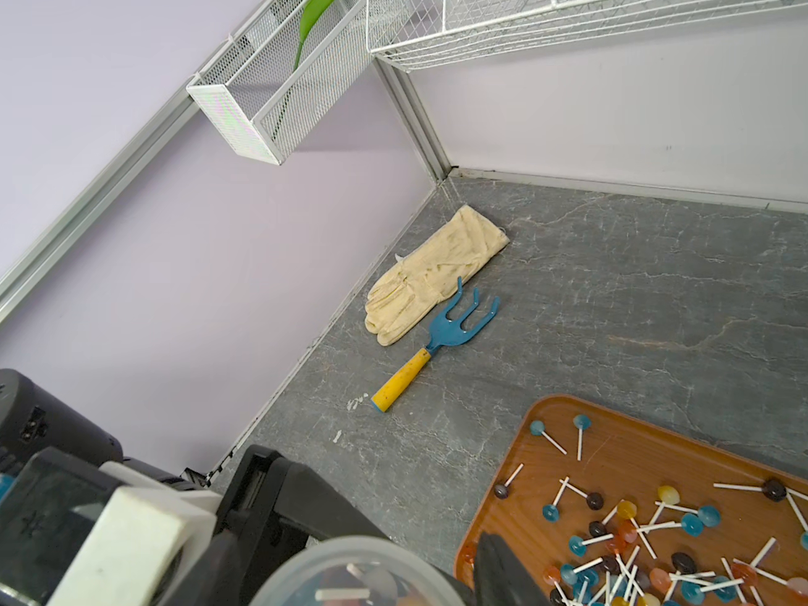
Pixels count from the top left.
Prompt: Give me the longest visible dimension of the cream glove.
Response: 0.25 m.

Prompt: Need the closer of the orange-brown tray and the cream glove to the camera.
Response: The orange-brown tray.

